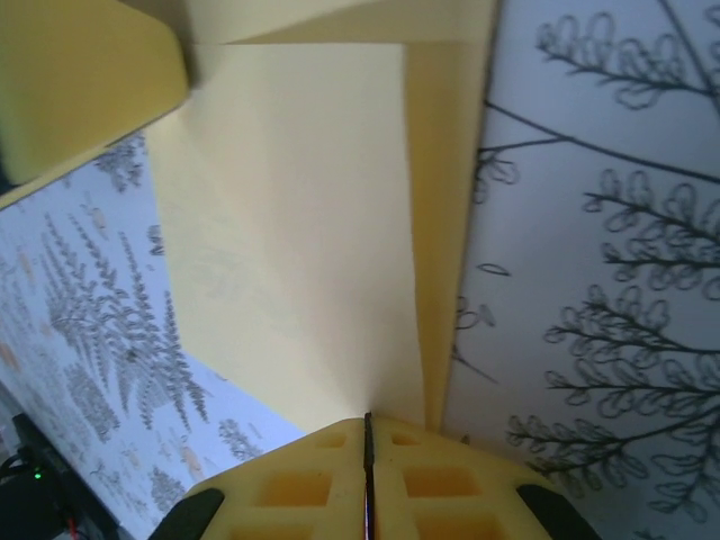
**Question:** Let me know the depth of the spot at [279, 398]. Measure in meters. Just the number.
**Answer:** 0.118

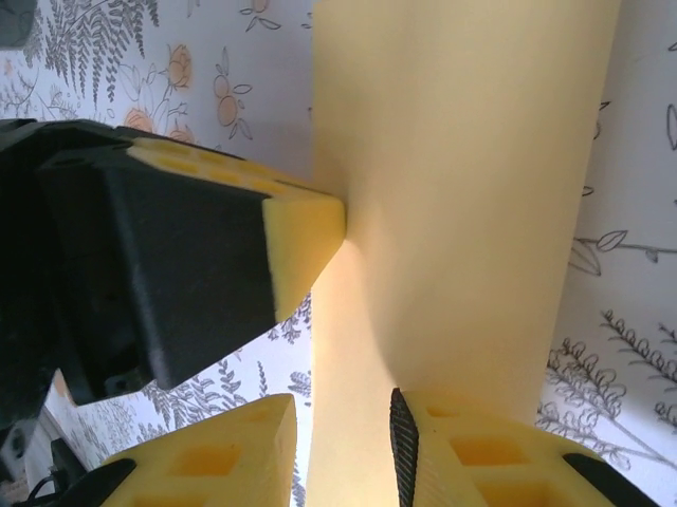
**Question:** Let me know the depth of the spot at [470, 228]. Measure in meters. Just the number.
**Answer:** 0.105

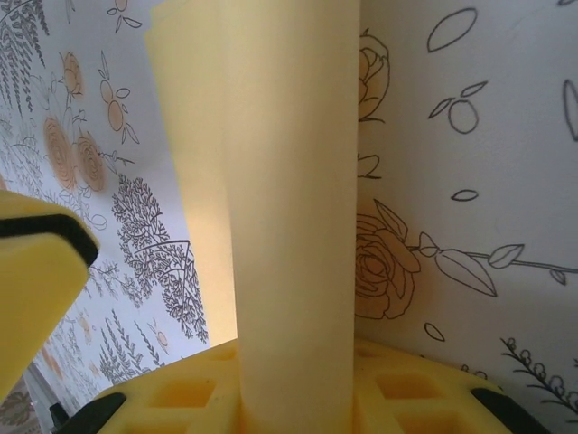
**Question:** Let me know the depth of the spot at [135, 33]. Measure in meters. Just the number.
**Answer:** 0.114

